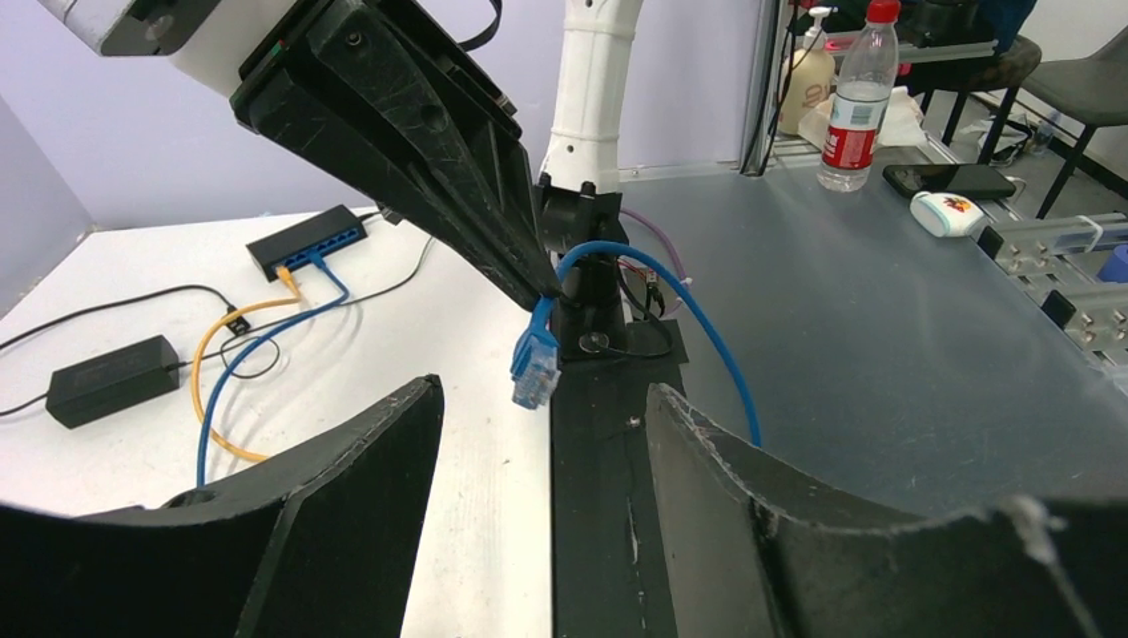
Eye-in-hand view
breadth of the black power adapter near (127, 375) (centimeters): 6
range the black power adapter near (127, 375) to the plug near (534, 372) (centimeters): 61
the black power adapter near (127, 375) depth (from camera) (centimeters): 58
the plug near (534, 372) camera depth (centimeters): 15
